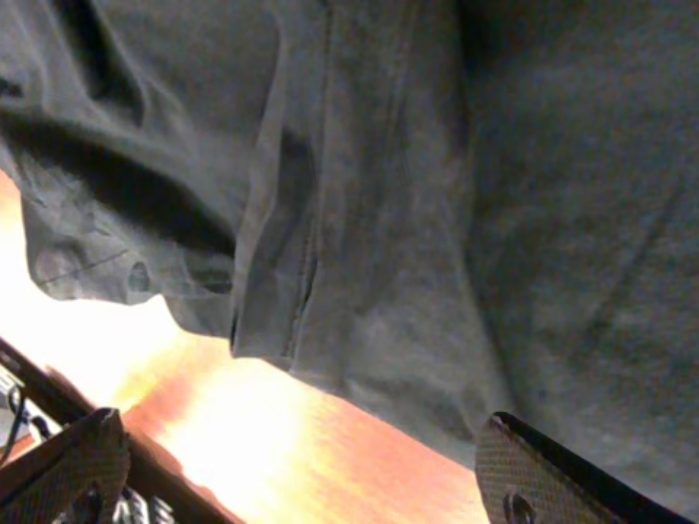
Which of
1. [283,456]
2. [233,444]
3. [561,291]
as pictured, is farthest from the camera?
[233,444]

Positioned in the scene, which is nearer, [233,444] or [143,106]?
[143,106]

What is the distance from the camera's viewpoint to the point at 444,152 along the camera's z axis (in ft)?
0.527

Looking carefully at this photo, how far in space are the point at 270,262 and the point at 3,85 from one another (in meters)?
0.219

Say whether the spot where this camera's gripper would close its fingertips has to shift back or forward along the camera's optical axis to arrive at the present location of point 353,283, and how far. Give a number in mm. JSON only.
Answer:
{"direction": "forward", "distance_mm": 99}

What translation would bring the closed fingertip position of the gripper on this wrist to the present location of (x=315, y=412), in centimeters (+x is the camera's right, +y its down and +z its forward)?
(-1.0, 5.2, 17.7)

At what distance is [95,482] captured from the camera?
3.04 inches

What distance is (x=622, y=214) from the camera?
15.6 centimetres

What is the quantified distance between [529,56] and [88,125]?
8.75 inches

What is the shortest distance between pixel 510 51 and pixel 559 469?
0.126 metres

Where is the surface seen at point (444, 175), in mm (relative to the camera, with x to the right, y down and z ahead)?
(32, -30, 165)

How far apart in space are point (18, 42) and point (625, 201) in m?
0.305

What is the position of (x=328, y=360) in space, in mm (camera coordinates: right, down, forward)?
(-10, 45, 219)

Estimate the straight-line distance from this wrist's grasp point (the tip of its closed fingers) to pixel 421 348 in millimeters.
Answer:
114

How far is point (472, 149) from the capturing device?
0.165m

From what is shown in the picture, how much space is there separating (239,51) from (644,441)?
0.214m

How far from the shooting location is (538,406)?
19.4 cm

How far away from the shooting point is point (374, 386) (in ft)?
0.726

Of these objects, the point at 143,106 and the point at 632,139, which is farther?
the point at 143,106

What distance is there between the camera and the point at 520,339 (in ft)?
0.617

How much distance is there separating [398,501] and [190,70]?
0.248 meters

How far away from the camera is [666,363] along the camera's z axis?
0.168 meters

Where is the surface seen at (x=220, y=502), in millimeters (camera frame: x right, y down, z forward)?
(-108, 202, 385)

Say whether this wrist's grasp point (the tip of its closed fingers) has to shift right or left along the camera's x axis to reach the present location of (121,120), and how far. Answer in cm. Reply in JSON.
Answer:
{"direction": "left", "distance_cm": 10.6}

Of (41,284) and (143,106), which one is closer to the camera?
(143,106)

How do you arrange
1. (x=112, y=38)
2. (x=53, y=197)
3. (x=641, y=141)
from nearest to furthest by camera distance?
(x=641, y=141)
(x=112, y=38)
(x=53, y=197)

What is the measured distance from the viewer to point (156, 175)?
0.242 meters
